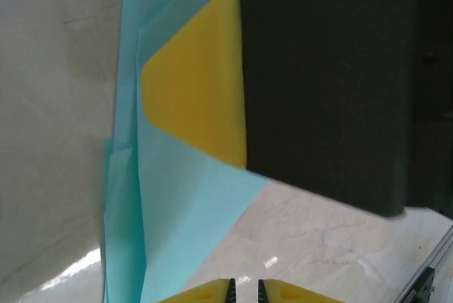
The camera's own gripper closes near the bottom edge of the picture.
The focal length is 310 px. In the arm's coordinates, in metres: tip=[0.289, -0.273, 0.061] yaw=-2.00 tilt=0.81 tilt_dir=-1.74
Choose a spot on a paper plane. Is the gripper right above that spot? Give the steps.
Paper plane: at (179, 216)
Going straight down, the gripper lands at: (168, 246)
Offset right in the image ≈ 0.006 m
Offset up in the image ≈ 0.011 m
Image right, in the arm's axes = (cos(yaw), sin(yaw)) = (cos(-2.00), sin(-2.00)) = (-0.416, -0.909)
Image up, in the arm's axes = (-sin(yaw), cos(yaw)) = (0.909, -0.416)
Move = offset right · image right + offset up · image up = 0.006 · (-0.416, -0.909) + 0.011 · (0.909, -0.416) = (0.008, -0.010) m
Goal = tip + move = (0.289, -0.273) + (0.008, -0.010) = (0.297, -0.283) m
Length of the move = √(0.008² + (-0.010)²) = 0.013 m
Lined up (within 0.02 m)? 0.013 < 0.02, so yes
